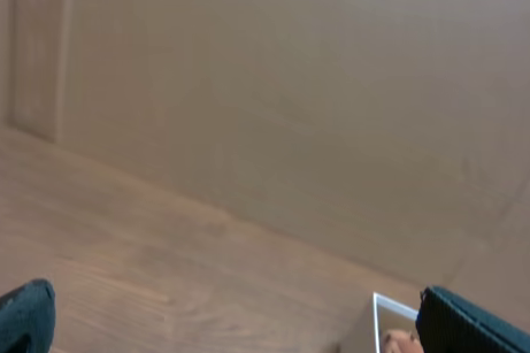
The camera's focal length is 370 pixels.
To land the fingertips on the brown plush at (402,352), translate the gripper 18 cm to the right, 29 cm down and 20 cm forward.
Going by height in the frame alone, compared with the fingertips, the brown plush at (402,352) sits lower.
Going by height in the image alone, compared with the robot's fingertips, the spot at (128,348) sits lower.
